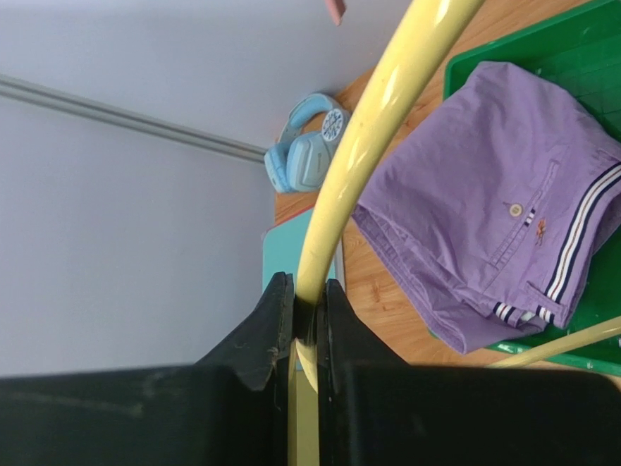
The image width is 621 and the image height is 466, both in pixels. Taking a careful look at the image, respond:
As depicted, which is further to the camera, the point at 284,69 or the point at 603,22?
the point at 284,69

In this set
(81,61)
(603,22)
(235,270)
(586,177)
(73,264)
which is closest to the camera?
(586,177)

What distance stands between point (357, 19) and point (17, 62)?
0.606 meters

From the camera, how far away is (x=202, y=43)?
30.36 inches

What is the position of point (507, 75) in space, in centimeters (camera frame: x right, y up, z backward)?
(24.0, 19.3, -54.9)

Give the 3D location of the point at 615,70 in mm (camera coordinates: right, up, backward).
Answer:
(333, 177, -488)

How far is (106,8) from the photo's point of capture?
689 mm

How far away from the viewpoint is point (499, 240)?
52.4 cm

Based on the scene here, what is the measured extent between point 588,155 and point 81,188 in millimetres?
866

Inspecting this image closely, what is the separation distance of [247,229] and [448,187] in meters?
0.654

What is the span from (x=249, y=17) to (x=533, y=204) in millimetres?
515

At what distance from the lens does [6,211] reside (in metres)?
0.821

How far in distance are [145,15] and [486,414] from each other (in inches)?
31.91

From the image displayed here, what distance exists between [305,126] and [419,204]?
1.682 feet

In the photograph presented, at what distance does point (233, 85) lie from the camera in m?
0.889

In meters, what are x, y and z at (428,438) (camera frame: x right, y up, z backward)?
(0.008, -0.014, -0.031)

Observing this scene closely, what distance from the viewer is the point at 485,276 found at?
522 millimetres

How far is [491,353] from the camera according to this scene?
0.567 metres

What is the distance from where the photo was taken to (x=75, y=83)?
2.847ft

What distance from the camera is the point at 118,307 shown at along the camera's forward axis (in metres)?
0.895

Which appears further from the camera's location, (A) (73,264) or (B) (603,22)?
(A) (73,264)

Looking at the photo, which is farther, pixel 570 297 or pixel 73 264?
pixel 73 264

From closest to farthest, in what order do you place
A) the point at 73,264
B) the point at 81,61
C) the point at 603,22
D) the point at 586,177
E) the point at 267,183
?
the point at 586,177 → the point at 603,22 → the point at 81,61 → the point at 73,264 → the point at 267,183
